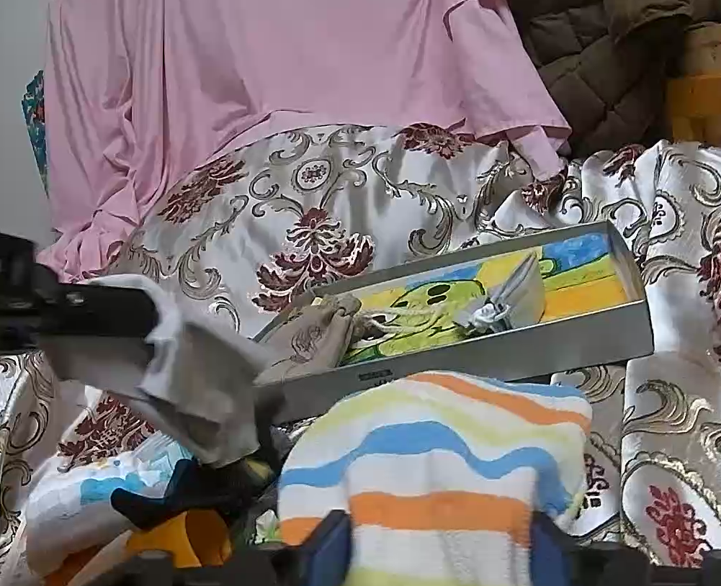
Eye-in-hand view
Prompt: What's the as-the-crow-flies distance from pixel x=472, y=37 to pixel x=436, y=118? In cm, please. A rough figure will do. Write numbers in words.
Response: twenty-seven centimetres

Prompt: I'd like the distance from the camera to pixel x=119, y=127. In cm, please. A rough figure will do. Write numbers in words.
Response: one hundred thirteen centimetres

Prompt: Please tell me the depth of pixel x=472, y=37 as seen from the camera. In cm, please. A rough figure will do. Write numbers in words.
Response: seventy-five centimetres

